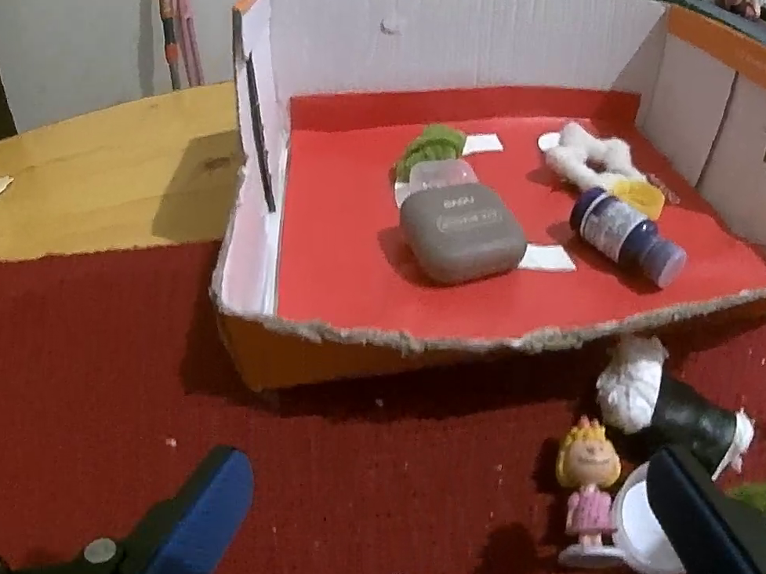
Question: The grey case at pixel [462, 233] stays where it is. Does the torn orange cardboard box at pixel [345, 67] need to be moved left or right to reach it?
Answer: right

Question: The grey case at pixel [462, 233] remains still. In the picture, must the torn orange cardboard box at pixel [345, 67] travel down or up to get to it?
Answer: down

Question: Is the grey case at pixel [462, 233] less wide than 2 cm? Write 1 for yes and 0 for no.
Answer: 0

